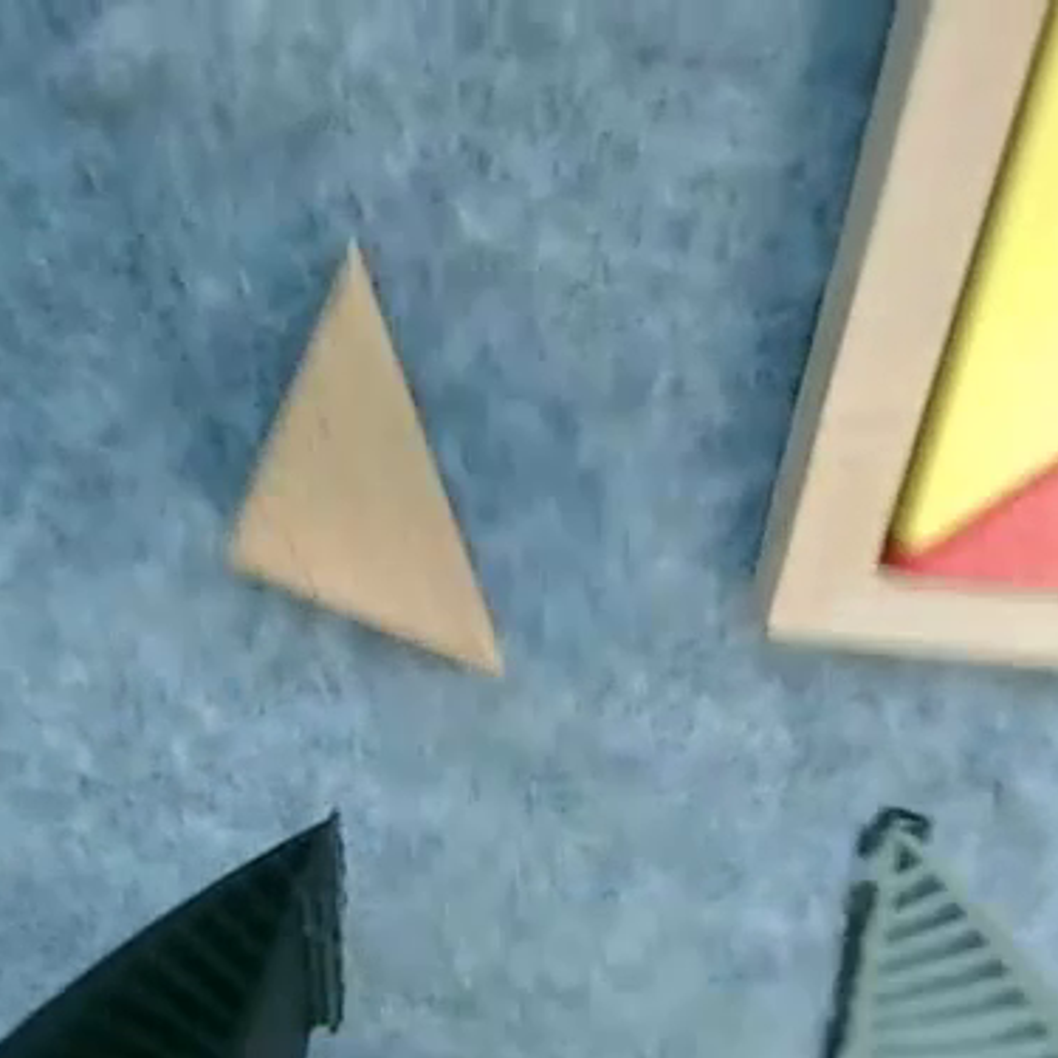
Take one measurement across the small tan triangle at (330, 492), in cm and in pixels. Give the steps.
Physical size ≈ 2.3 cm
Edges: (237, 526), (431, 457)
Apparent size = √((431 − 237)² + (526 − 457)²) = 206 px
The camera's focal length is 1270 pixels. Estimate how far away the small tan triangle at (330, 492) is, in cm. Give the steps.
Distance = focal length × physical size ÷ apparent size = 1270 × 2.3 ÷ 206 = 14.2 cm
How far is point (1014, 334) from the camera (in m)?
0.12
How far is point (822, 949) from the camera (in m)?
0.17
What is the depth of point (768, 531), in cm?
14.0
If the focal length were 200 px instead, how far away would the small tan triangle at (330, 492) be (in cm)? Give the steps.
Distance = focal length × physical size ÷ apparent size = 200 × 2.3 ÷ 206 = 2.2 cm
